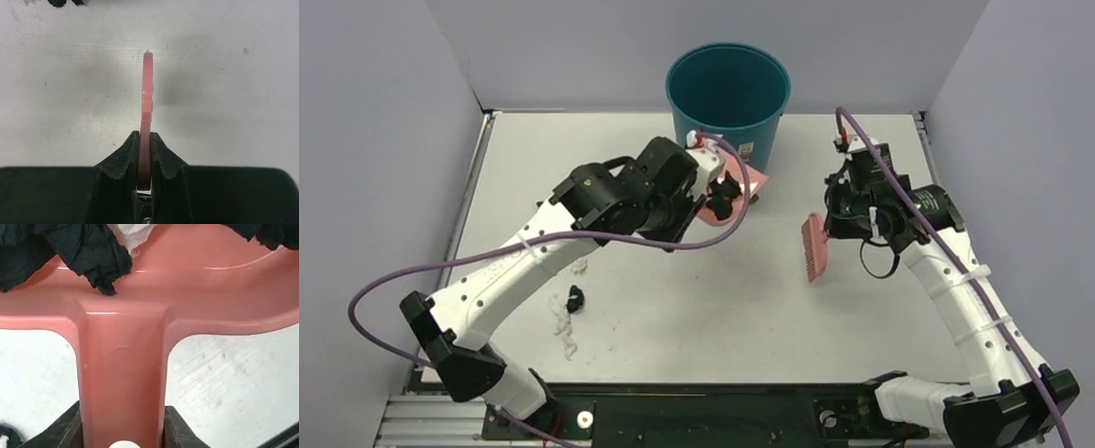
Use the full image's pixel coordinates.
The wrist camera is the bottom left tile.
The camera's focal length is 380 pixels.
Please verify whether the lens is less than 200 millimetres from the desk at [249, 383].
no
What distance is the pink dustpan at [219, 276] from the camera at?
129 millimetres
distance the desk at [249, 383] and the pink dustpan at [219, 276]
294 millimetres
